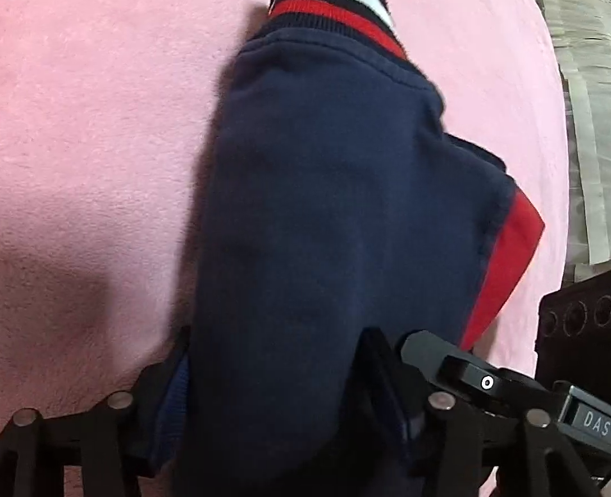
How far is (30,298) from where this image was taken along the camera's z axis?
0.093 metres

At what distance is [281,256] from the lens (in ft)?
0.350

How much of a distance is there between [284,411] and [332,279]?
0.044 meters

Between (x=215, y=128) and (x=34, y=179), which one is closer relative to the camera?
(x=34, y=179)

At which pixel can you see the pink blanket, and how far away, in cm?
(40, 80), 8.9 cm

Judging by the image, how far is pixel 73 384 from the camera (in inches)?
3.99

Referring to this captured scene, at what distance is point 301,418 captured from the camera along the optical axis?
0.321 feet

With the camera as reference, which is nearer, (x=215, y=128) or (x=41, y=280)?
(x=41, y=280)

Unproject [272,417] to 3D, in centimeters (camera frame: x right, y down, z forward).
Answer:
(-0.9, 5.1, 9.6)

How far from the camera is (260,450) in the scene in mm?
95

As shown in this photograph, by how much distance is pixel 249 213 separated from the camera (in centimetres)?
11.2

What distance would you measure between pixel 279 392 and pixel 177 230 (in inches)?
2.85

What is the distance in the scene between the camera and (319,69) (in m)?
0.112

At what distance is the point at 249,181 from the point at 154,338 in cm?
7.0

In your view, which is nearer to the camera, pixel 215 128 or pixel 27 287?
pixel 27 287

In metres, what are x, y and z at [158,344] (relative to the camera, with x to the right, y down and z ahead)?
(-0.057, 0.038, 0.123)

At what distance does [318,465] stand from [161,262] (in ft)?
0.308

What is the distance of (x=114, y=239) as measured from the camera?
11.3 centimetres
